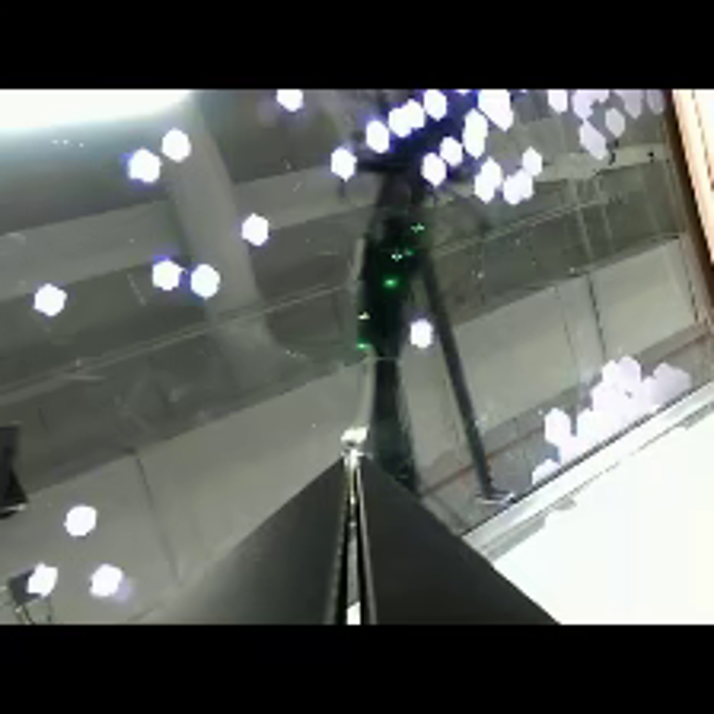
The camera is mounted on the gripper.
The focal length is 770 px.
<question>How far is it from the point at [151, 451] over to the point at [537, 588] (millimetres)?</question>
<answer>Around 246 millimetres, point to point.</answer>
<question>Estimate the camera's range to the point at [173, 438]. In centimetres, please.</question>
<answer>It's about 32.5 centimetres away.</answer>
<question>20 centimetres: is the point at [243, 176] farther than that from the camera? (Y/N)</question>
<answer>Y</answer>
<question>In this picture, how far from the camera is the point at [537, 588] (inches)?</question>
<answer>It's roughly 17.4 inches from the lens.</answer>
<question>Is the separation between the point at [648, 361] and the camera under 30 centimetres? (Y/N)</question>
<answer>N</answer>
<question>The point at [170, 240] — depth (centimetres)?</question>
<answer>That's 32.8 centimetres.</answer>
